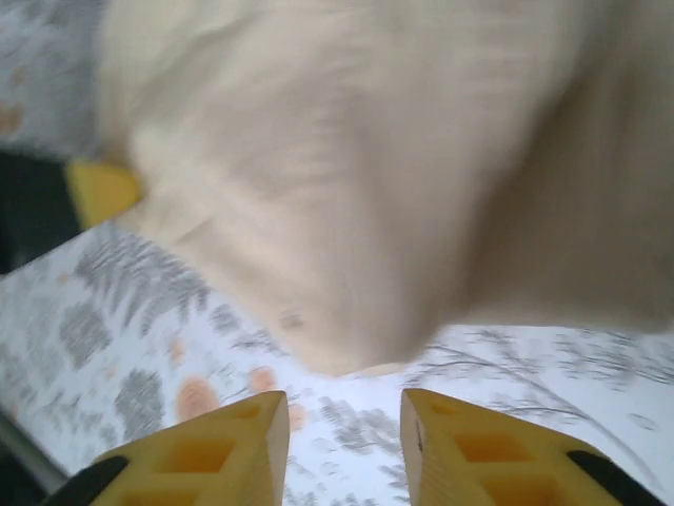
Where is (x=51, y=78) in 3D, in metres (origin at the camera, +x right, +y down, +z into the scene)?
(-0.256, -0.154, 0.360)

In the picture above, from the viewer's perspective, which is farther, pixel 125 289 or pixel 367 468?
pixel 125 289

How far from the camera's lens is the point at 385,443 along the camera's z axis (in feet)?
0.615

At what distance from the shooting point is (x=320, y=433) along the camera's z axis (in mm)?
205

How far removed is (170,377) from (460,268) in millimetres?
205

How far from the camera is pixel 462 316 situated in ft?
0.546

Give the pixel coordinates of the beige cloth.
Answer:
(369,179)

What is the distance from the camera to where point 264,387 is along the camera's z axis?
0.738ft

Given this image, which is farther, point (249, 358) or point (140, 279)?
point (140, 279)

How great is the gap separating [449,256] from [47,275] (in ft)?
1.165

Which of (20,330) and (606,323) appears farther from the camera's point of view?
(20,330)

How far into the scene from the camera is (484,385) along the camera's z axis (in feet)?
0.545

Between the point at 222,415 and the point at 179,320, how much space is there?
0.203 meters

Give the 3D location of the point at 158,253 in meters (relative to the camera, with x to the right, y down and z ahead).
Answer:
(-0.122, 0.001, 0.276)

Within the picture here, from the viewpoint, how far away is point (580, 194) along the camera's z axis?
0.479ft

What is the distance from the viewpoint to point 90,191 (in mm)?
202

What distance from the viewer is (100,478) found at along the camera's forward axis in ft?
0.191

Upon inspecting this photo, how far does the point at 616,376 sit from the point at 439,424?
10.8cm
